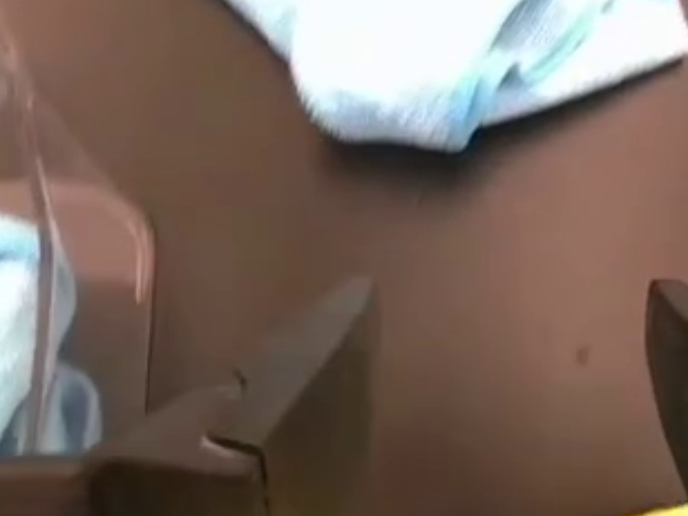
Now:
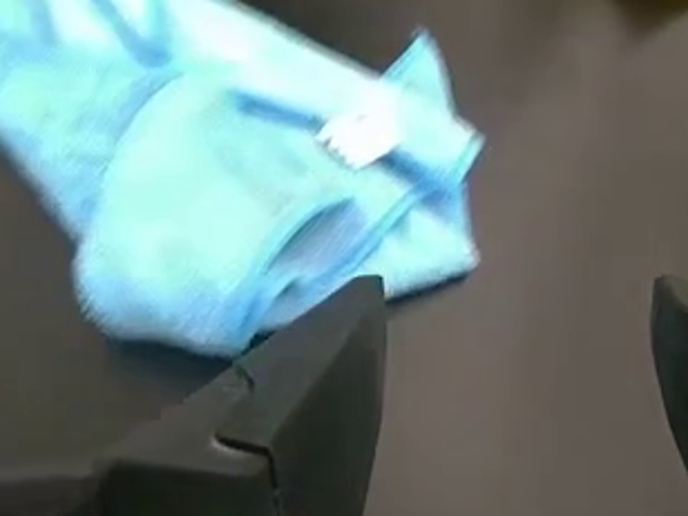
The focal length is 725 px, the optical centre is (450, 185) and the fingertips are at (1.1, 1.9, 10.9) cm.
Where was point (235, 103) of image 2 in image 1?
out of view
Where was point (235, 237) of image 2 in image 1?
[445, 30]
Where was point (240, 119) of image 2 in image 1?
out of view
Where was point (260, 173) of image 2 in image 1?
out of view
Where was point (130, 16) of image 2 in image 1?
out of view
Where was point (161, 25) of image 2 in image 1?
out of view
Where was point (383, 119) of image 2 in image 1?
out of view
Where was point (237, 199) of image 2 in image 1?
out of view
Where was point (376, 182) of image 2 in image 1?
out of view
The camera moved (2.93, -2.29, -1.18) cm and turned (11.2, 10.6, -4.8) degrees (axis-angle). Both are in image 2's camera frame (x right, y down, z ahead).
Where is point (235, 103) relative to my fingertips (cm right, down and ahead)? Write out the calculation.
In image 1: out of view, so can't triangulate
Estimated depth ≈ 27.9 cm
Right of the camera = (x - centre x) × depth / focal length = (235 - 450) × 27.9 / 725 = -8.3 cm
Down from the camera = (y - centre y) × depth / focal length = (103 - 185) × 27.9 / 725 = -3.2 cm
Offset = (right, down, depth) - fingertips = (-8.3, -3.2, 27.9) - (1.1, 1.9, 10.9) = (-9.4, -5.1, 17.0) cm
Would the fingertips close on that exact spot? no
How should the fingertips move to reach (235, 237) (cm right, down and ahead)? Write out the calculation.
In image 1: (445, 30)
Lens distortion: small
Corrected for the turn = (445, 30) rotated by (-11.2, -10.6, 4.8) degrees = (318, 167)
Shift in x = 318 - 235 = 83 px
Pixels from centre = 318 - 450 = -132 px
Depth = (focal length × move right - pixels from centre × move ahead) / shift = (725 × 2.93 - (-132) × (-1.18)) / 83 = (2124.25 - 155.76) / 83 = 1968.49 / 83 = 23.7 cm
Right of the camera = (x - centre x) × depth / focal length = (235 - 450) × 23.7 / 725 = -7.0 cm
Down from the camera = (y - centre y) × depth / focal length = (237 - 185) × 23.7 / 725 = 1.7 cm
Offset = (right, down, depth) - fingertips = (-7.0, 1.7, 23.7) - (1.1, 1.9, 10.9) = (-8.1, -0.2, 12.8) cm
Would the fingertips close on that exact spot? no
